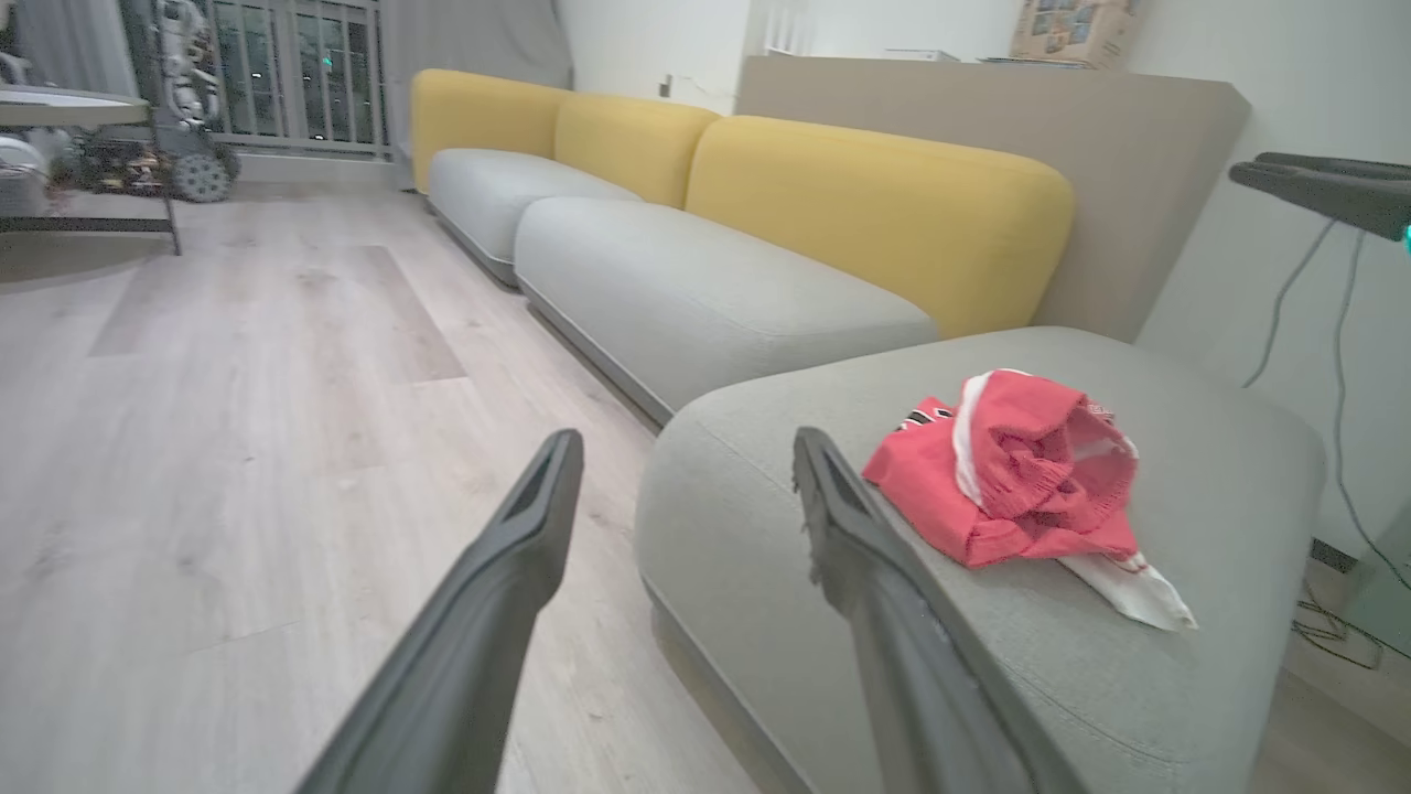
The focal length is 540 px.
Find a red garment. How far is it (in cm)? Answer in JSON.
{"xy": [1006, 470], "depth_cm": 40.6}
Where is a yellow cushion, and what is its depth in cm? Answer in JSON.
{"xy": [933, 216], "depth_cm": 117.6}
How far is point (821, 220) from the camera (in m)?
1.42
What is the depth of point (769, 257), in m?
1.26
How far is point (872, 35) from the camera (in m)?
1.87
